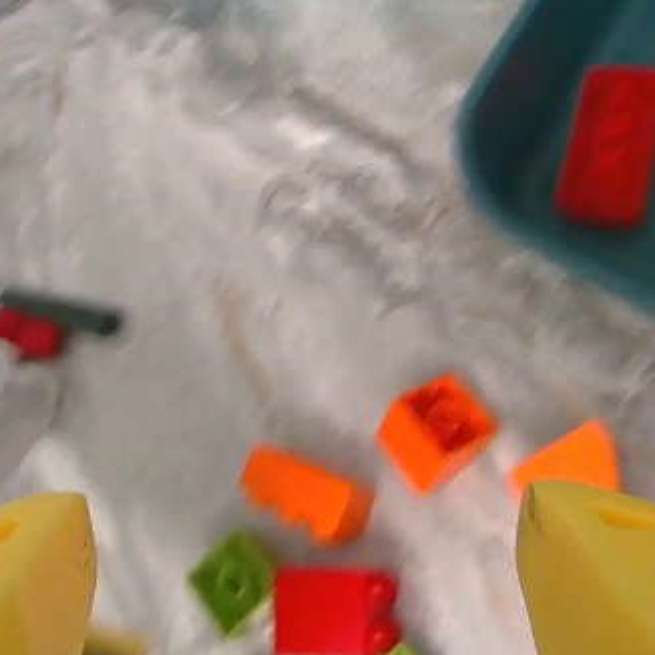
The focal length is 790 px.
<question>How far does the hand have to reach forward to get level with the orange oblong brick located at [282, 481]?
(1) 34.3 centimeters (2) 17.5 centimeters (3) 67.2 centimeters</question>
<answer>2</answer>
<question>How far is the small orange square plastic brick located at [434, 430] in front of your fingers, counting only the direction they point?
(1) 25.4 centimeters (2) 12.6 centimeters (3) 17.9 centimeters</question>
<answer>3</answer>
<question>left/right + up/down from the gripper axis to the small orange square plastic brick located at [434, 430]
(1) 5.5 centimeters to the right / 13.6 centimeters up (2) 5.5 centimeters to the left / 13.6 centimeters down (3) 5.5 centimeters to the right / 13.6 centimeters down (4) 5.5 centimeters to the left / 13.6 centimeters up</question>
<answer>3</answer>
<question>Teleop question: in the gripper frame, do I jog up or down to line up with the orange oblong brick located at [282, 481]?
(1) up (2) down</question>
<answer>2</answer>
